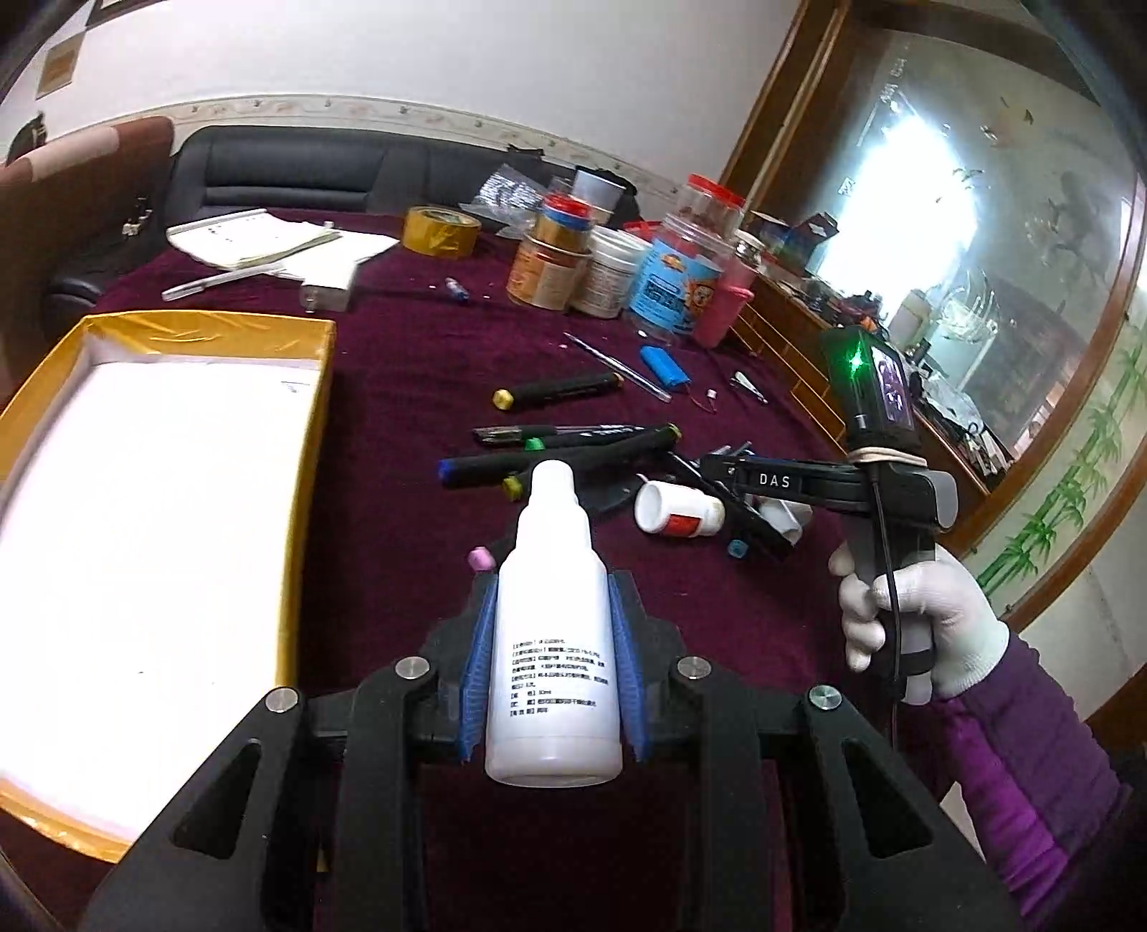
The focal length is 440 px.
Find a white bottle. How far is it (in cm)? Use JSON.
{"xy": [551, 720], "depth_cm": 8.3}
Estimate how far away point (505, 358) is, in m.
0.396
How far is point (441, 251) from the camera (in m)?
0.540
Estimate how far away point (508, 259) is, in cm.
61.2
